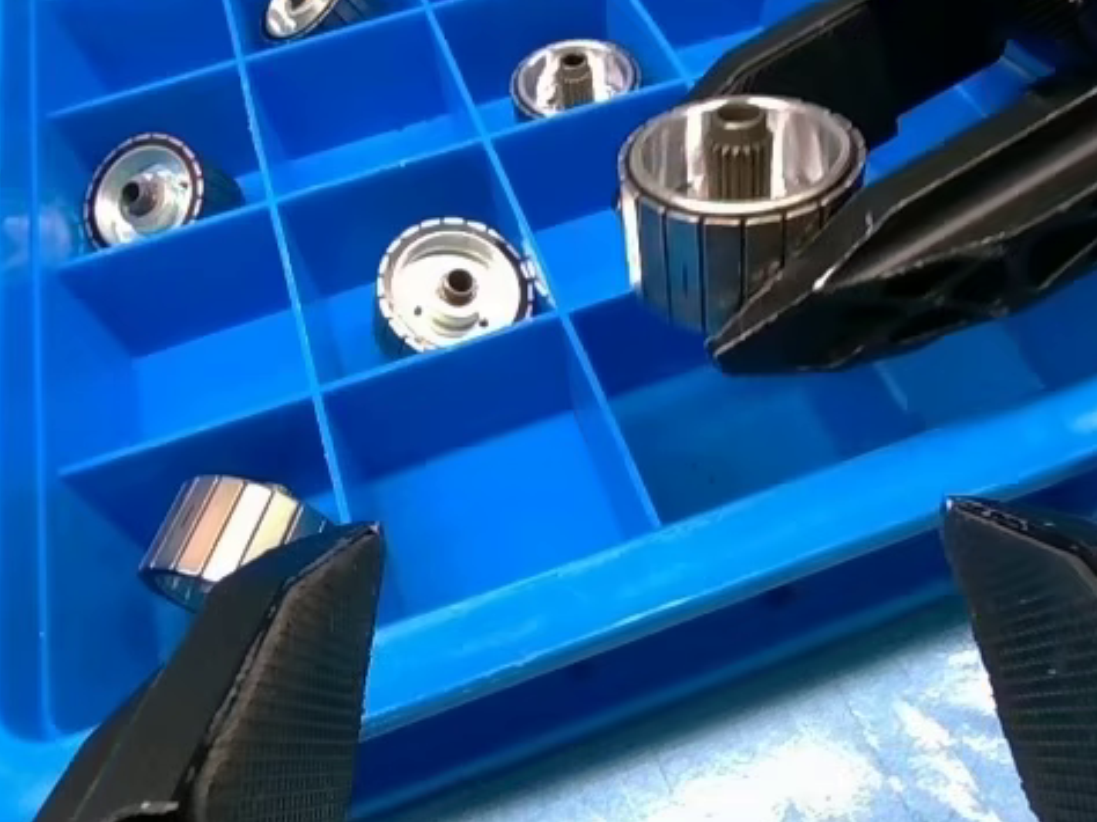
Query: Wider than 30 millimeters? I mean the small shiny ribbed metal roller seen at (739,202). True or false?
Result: true
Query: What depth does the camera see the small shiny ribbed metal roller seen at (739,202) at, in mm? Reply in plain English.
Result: Its depth is about 138 millimeters.
